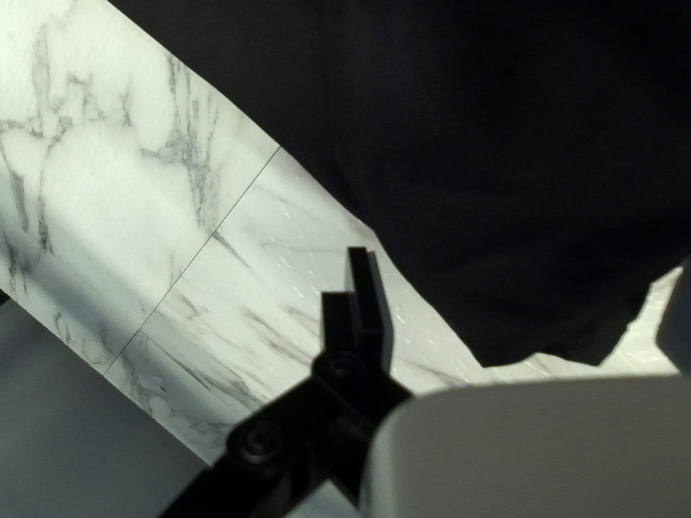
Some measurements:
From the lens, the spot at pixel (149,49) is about 217 mm away.
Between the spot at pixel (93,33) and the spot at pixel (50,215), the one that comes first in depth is the spot at pixel (93,33).
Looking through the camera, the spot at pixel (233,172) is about 242 mm away.
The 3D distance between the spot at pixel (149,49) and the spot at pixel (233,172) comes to 63 mm.
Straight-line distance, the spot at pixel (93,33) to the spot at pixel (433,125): 163 mm.
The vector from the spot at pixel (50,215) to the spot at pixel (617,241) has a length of 347 mm.
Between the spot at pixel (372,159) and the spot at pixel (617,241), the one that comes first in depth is the spot at pixel (617,241).
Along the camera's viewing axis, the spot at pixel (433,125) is 166 mm out.
